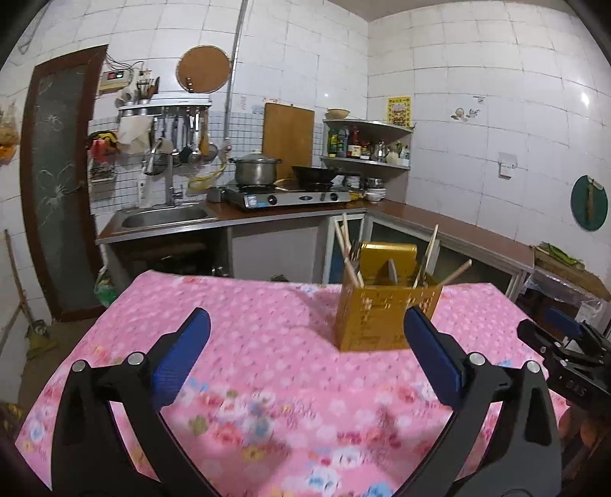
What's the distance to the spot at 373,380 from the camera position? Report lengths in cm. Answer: 30
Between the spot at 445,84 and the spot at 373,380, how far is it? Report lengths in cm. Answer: 201
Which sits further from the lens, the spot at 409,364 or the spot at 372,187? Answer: spot at 372,187
